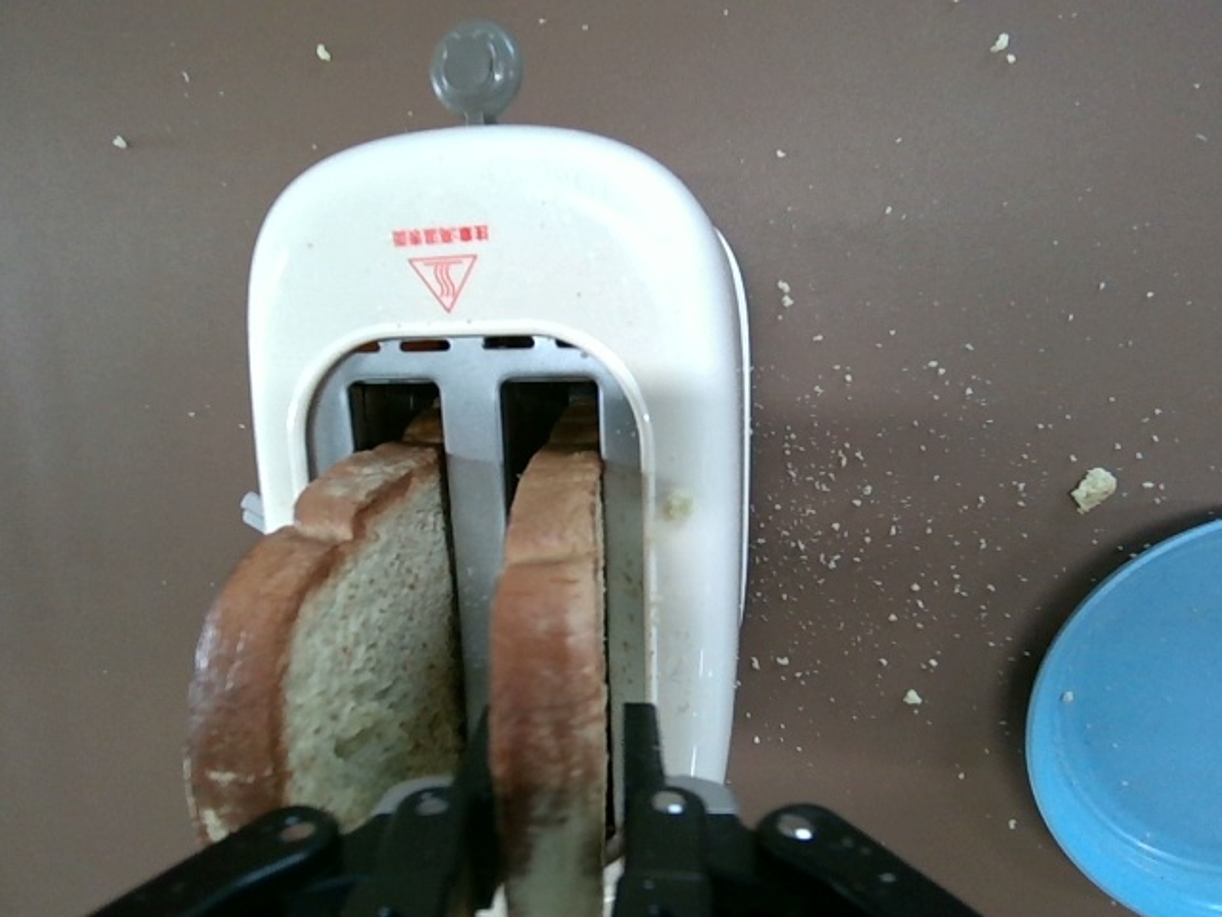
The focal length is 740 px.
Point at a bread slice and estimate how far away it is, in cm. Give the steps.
Location: (556, 614)
Edge pixels: (491, 660), (606, 660)
Span in pixels = 606 − 491 = 115 px
True span ≈ 1.8 cm
Distance from the camera = focal length × true span / span in pixels = 740 × 1.8 / 115 = 11.6 cm
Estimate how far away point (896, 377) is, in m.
0.321
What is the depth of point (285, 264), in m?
0.183
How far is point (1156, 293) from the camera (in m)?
0.298
